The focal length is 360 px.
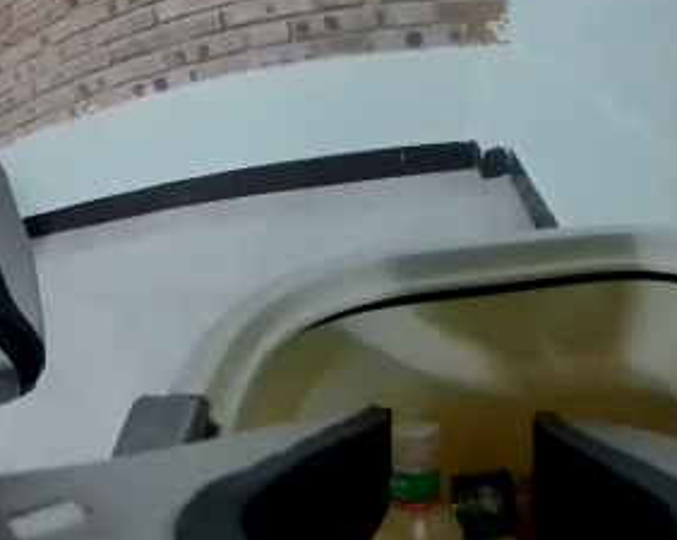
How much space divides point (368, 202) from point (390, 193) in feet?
0.217

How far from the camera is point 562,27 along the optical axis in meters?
0.450

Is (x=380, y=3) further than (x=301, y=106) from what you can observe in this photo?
No

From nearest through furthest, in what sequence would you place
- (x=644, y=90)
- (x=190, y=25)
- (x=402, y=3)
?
(x=644, y=90)
(x=402, y=3)
(x=190, y=25)

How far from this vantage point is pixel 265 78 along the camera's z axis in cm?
92.1

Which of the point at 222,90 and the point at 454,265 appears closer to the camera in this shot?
the point at 454,265

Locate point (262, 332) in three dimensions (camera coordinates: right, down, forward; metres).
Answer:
(-0.032, 0.026, 0.158)

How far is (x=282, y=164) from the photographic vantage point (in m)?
1.056

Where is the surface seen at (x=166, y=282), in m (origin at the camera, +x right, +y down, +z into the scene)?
(-0.466, 0.037, 1.008)

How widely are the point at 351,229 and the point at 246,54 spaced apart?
54.6 centimetres

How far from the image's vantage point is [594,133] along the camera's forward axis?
415 millimetres

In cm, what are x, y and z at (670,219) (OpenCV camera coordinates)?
(34.6, -4.8, 27.1)

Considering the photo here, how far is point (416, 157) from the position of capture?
0.977 meters

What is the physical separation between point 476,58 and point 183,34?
78.6 centimetres

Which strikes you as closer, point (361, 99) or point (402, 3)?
point (402, 3)

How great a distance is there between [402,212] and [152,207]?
0.842m

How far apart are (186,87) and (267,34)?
28.3 cm

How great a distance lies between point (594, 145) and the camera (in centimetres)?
42.2

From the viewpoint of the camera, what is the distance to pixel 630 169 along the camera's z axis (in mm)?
339

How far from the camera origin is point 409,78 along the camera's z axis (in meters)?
0.857

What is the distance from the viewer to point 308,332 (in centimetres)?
15.9

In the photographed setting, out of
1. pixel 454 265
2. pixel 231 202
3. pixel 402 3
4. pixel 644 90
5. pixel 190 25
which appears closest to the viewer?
pixel 454 265

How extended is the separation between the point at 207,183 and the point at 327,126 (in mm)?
422
